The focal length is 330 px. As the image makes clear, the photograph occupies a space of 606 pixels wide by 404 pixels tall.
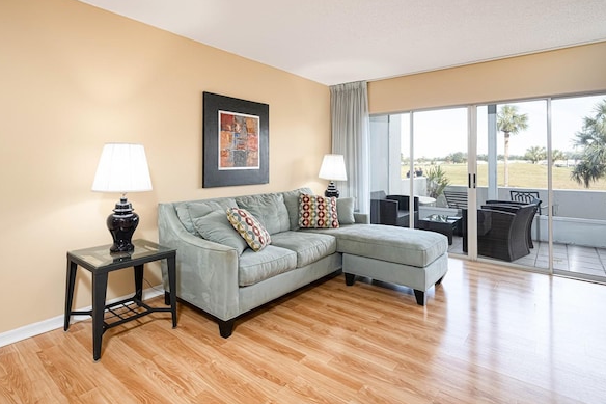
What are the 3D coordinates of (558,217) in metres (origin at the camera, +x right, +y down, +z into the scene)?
(2.84, 0.17, 3.65)

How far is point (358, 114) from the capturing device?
4969 mm

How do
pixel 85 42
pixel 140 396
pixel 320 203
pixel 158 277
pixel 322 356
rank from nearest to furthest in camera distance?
pixel 140 396
pixel 322 356
pixel 85 42
pixel 158 277
pixel 320 203

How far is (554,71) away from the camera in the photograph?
3.53 metres

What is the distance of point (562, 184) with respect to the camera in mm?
3585

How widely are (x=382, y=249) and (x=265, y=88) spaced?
2404 mm

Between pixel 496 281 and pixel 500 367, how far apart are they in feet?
5.57

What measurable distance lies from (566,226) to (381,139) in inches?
99.1

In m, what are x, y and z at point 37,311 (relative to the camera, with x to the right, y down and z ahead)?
(-1.92, 0.79, 2.46)

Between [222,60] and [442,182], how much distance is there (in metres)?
3.13

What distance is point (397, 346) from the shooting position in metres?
2.23

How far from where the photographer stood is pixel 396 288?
336 cm

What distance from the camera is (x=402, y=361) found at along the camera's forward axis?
2.05m

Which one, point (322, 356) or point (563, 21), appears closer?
point (322, 356)

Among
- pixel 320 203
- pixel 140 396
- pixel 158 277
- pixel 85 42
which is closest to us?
pixel 140 396

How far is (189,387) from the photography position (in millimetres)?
1838

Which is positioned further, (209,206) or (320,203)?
(320,203)

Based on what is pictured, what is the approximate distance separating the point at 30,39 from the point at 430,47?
3.44m

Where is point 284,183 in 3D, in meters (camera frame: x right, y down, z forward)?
(-0.24, -0.25, 4.48)

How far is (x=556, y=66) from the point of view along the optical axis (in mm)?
3521

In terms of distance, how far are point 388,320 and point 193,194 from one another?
86.2 inches

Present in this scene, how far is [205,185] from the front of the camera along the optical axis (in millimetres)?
3461
